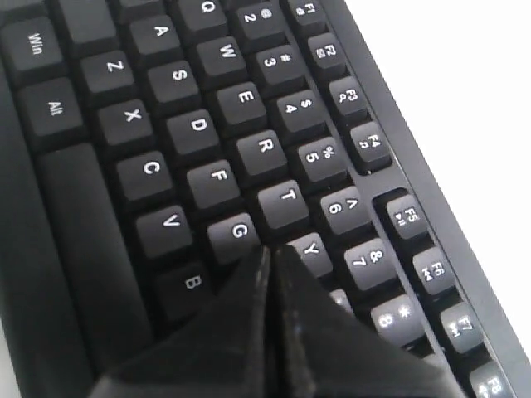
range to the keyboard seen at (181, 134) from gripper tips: 2.3 in
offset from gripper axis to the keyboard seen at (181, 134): left: 1.1 in; up: 1.6 in
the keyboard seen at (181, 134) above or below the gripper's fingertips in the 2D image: above
